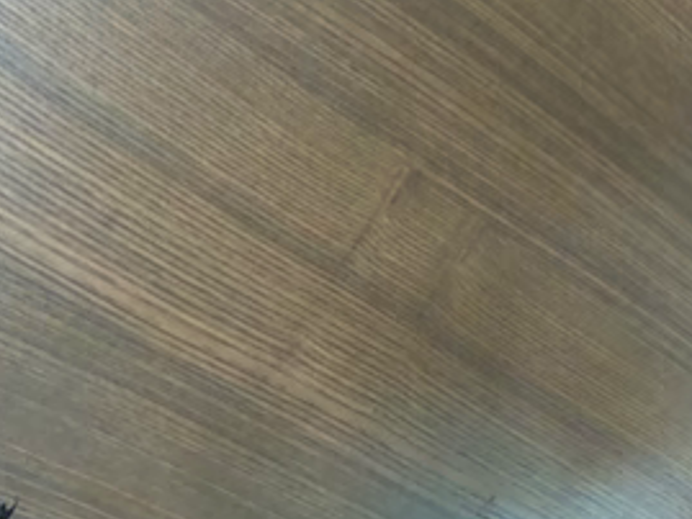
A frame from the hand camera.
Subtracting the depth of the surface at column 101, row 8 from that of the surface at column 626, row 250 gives 6.1 cm.
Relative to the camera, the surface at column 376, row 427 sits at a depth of 31.3 cm.
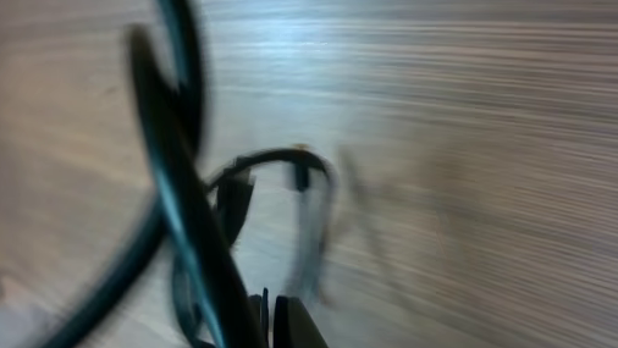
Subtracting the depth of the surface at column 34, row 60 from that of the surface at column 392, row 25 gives -17.4 cm.
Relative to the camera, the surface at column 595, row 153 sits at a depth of 19.0 cm.
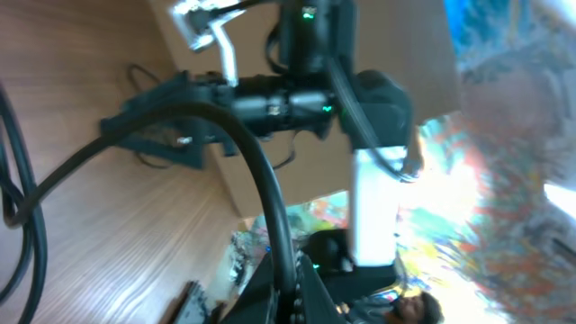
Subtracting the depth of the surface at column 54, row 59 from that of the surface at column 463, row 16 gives 161.1 cm.
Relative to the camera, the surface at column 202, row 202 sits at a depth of 82.6 cm.
